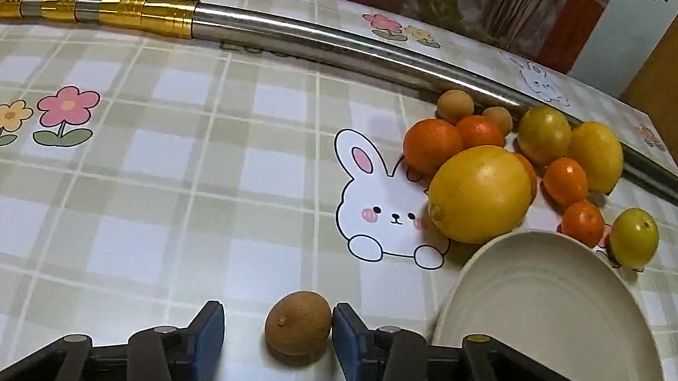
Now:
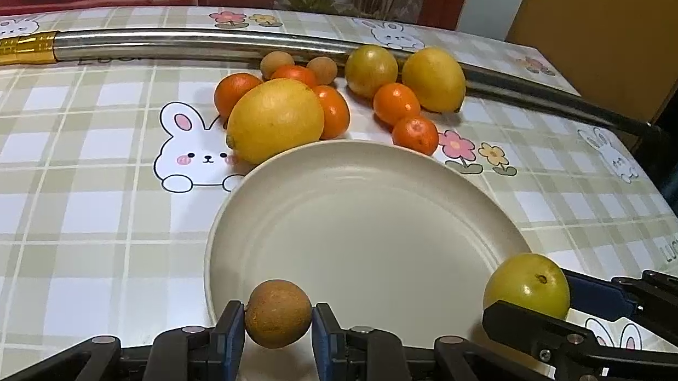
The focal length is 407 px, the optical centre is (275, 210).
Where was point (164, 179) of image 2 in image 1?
[349, 240]
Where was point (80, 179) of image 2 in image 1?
[244, 220]
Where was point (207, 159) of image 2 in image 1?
[395, 219]
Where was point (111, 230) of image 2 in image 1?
hidden
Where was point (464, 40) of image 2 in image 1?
[593, 96]
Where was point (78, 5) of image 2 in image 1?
out of view
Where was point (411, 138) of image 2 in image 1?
[582, 228]
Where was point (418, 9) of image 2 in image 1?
[541, 43]
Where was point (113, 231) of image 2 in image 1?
hidden
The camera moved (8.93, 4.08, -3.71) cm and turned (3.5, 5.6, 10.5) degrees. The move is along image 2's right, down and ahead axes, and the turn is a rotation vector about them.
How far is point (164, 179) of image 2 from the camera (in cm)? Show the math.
Same point in image 1: (349, 240)
Lens distortion: small
Corrected for the turn = (349, 240) rotated by (-3.5, -5.6, -10.5) degrees = (315, 254)
Disparity in x = 315 − 164 = 151 px
Pixels from centre = 315 − 275 = 40 px
Depth = (focal length × move right − pixels from centre × move ahead) / disparity = (407 × 8.93 − 40 × (-3.71)) / 151 = (3634.51 − (-148.4)) / 151 = 3782.91 / 151 = 25.1 cm
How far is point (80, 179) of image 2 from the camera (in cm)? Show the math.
Same point in image 1: (244, 220)
Lens distortion: too large to triangulate
Depth ≈ 23.3 cm
